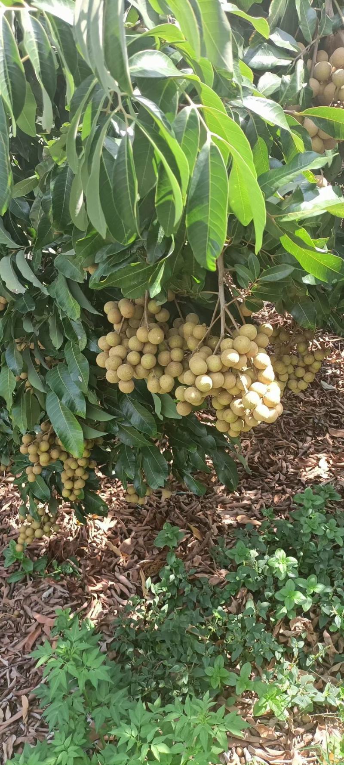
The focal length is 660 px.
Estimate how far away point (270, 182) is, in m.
0.829
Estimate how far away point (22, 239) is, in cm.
121.2
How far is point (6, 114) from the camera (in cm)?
66.3
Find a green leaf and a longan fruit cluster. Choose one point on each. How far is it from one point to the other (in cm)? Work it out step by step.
Green leaf: at (208, 206), depth ≈ 66.9 cm
Longan fruit cluster: at (233, 380), depth ≈ 86.0 cm
Offset in the image plane ≈ 18.2 cm
Depth offset = 86.0 − 66.9 = 19.1 cm
Distance = √(offset in the image plane² + depth offset²) = √(18.2² + 19.1²) = 26.4 cm
